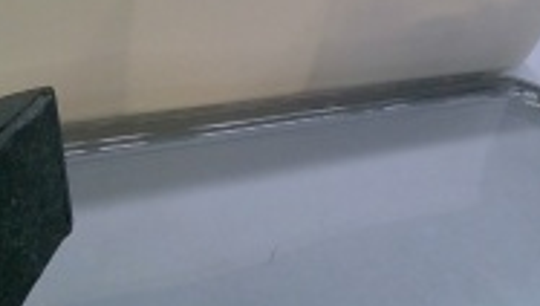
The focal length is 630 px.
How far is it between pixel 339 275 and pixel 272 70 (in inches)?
2.53

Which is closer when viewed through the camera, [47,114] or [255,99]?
[47,114]

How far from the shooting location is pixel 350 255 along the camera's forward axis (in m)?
0.162

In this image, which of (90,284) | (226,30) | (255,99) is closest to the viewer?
(90,284)

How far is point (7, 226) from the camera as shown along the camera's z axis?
0.247 feet

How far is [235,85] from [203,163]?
26 mm

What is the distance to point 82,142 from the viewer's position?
173 millimetres

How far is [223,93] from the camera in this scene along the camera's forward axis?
0.612 feet

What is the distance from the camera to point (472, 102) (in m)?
0.220

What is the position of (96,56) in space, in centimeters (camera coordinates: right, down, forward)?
(-4.3, -2.5, 15.9)

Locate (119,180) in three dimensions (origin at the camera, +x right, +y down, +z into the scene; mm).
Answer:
(-38, 7, 166)

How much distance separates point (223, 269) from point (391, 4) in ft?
0.301

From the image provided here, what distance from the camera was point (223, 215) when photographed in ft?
0.537

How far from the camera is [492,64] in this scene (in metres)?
0.230

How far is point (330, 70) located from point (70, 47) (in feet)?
0.262

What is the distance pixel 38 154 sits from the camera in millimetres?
82

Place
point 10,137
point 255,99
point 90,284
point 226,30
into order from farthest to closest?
point 255,99 → point 226,30 → point 90,284 → point 10,137

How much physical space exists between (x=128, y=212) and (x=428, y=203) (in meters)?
0.084

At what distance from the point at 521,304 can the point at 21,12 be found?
141 mm

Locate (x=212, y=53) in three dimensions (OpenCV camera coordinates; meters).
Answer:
(-0.016, -0.028, 0.173)

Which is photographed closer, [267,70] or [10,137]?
[10,137]

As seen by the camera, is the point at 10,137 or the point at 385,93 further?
the point at 385,93

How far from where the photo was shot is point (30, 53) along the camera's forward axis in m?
0.151
